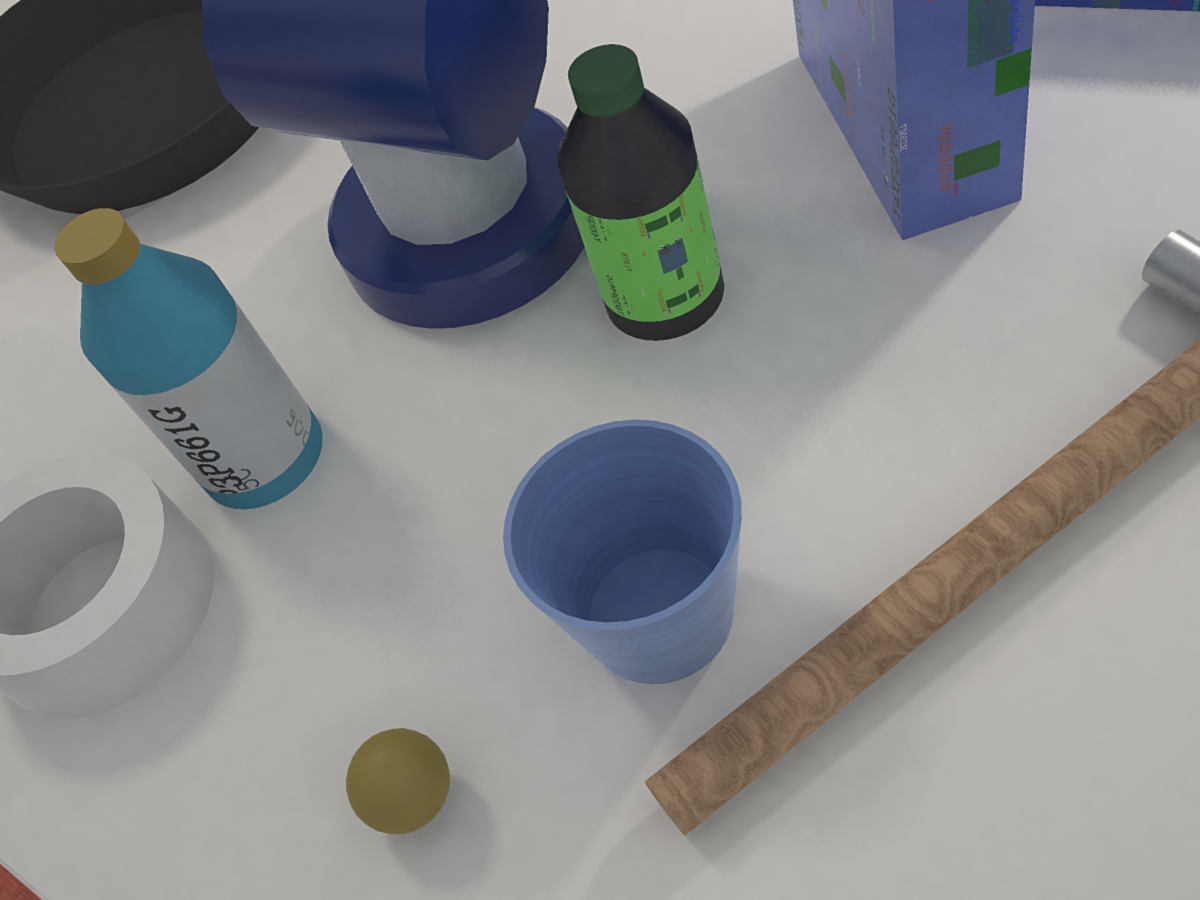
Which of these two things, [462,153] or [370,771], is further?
[462,153]

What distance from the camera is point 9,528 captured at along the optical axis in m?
0.588

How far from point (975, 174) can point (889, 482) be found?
0.531 ft

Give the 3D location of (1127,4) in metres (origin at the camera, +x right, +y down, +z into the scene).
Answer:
(0.283, -0.239, 0.673)

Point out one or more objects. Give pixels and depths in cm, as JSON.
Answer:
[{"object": "bottle", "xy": [189, 363], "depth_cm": 53.4}]

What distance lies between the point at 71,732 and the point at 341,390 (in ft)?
0.678

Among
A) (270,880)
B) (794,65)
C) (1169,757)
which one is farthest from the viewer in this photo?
(794,65)

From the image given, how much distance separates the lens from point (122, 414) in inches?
26.51

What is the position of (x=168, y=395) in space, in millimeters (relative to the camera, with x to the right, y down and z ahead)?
(-186, -24, 542)

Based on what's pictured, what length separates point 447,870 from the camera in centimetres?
49.2

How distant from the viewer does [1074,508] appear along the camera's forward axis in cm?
49.9

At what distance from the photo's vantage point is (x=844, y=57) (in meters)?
0.613

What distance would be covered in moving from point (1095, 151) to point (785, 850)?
1.250 ft

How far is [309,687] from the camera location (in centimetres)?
55.3

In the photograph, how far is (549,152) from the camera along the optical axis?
2.173 feet

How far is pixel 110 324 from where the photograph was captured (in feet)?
1.707

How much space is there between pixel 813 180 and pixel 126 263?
344mm

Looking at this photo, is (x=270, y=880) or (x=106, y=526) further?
(x=106, y=526)
